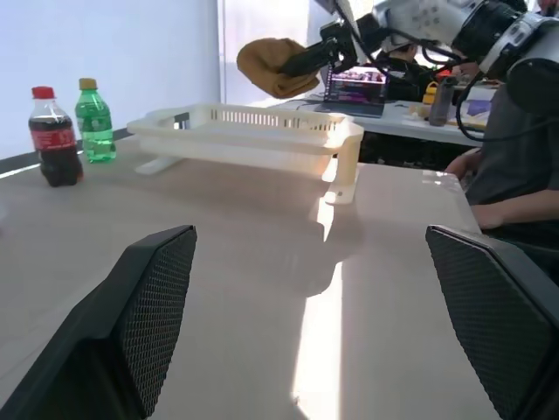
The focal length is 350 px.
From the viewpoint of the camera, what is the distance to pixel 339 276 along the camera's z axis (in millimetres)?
363

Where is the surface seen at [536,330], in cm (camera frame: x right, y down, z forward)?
(4.6, 2.1, 6.1)

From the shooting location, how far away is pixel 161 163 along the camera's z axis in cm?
67.4

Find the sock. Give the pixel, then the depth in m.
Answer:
(278, 66), 0.469 m

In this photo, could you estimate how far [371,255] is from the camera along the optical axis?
0.400 metres

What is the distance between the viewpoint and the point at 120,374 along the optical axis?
0.197ft

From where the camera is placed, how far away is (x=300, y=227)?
1.506ft

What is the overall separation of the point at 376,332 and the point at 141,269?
264 mm

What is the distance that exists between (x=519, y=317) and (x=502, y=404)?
0.062ft

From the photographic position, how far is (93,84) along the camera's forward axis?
0.615 meters

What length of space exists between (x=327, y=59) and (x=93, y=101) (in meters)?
0.436

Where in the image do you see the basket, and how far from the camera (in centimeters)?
[254,122], 72.5 centimeters

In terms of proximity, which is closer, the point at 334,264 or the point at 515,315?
the point at 515,315

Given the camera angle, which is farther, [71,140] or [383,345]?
[71,140]

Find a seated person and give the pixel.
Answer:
(514, 148)

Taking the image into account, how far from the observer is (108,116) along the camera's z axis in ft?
2.122

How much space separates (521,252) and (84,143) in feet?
2.433

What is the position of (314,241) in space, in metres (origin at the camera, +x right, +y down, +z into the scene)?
(0.041, 0.036, 0.426)

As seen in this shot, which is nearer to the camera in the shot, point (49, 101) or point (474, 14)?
point (474, 14)

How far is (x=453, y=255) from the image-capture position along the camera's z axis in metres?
0.087
